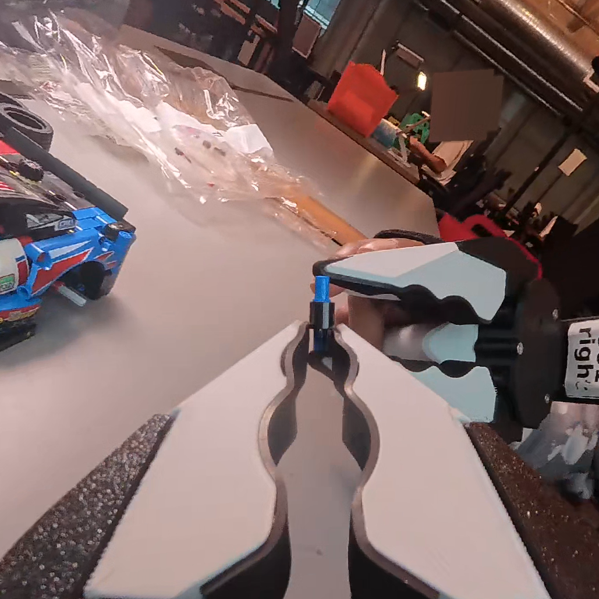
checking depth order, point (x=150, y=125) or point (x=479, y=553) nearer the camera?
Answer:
point (x=479, y=553)
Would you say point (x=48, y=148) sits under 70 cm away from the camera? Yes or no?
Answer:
yes
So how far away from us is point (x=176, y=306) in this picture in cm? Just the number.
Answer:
36.5
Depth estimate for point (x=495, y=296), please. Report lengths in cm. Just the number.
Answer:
20.7
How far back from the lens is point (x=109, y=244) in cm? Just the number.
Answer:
30.5
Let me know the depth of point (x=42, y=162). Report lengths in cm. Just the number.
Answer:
32.7
